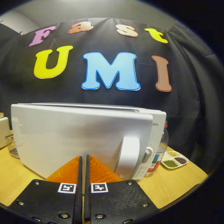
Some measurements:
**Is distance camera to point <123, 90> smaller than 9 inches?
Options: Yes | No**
No

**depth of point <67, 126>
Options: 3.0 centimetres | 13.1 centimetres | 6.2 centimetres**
13.1 centimetres

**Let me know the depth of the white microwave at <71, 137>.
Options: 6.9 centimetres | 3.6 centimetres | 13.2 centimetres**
13.2 centimetres

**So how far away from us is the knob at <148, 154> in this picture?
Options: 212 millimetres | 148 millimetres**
212 millimetres

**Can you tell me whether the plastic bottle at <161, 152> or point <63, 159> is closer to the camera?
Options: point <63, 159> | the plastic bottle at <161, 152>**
point <63, 159>

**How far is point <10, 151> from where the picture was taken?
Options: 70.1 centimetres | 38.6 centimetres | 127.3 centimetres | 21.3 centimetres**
21.3 centimetres

